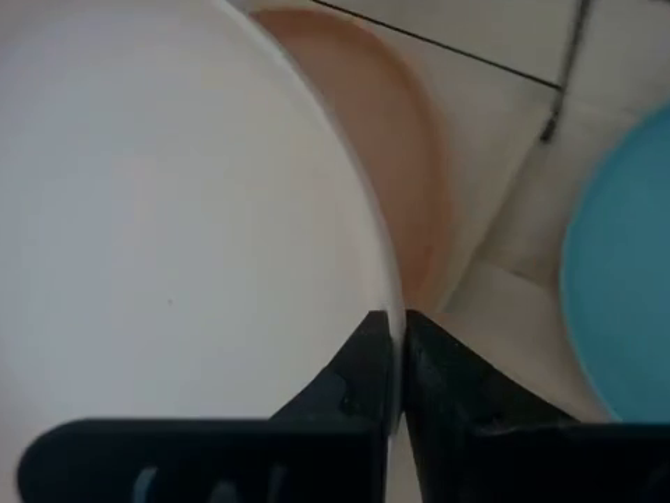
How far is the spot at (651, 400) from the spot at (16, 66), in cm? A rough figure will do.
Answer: around 28 centimeters
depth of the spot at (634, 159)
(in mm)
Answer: around 205 millimeters
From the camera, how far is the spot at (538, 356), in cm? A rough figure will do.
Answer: around 22 centimeters
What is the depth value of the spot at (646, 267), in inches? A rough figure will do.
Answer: around 8 inches
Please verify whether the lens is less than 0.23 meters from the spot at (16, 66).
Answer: yes
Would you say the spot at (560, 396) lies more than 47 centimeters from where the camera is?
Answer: no
